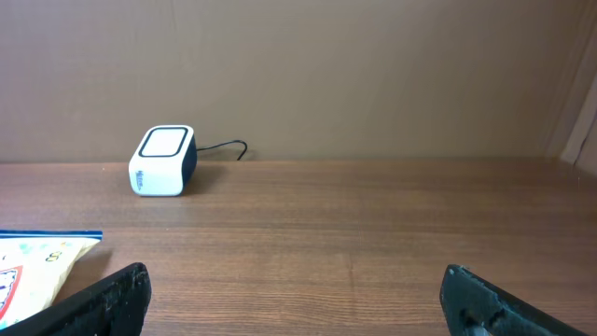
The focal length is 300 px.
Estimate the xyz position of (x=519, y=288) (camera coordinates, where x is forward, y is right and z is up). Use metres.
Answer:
(0.315, 0.235, -0.128)

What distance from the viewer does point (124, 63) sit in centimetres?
57.0

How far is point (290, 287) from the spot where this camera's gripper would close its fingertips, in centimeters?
24.8

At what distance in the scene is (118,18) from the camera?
536 mm

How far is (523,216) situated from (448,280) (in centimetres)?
44.7

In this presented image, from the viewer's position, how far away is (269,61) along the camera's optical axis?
562 mm

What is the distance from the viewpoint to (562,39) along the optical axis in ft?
1.753

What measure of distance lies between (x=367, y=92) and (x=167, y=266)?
45.0cm

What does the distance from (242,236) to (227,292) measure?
94mm

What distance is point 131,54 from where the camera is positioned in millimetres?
562

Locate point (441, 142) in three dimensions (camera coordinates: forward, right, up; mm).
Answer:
(619, 300, 50)

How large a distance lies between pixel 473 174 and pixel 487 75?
0.188m

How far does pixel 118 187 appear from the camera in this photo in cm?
53.9

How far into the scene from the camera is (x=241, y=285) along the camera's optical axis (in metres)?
0.328

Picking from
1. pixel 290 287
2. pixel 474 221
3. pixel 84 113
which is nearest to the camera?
pixel 290 287

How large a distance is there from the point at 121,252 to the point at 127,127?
33.4 cm

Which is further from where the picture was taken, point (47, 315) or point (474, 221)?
point (474, 221)

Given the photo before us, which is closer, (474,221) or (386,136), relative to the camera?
(474,221)

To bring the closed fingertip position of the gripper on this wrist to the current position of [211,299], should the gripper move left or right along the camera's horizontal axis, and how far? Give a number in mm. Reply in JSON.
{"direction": "left", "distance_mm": 87}

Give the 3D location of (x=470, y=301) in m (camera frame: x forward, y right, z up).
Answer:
(0.079, 0.046, -0.036)

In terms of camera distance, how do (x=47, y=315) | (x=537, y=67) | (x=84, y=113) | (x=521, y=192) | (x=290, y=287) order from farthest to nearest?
1. (x=84, y=113)
2. (x=537, y=67)
3. (x=521, y=192)
4. (x=290, y=287)
5. (x=47, y=315)

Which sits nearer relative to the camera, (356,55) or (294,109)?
(356,55)

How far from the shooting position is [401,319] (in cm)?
28.4

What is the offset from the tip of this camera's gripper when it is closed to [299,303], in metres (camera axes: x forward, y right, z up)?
(0.210, 0.004, -0.103)

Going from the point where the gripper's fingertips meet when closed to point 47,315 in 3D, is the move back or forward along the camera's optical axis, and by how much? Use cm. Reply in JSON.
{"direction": "back", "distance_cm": 3.4}

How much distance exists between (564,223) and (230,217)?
1.544 feet

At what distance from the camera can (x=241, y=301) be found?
30.7 centimetres
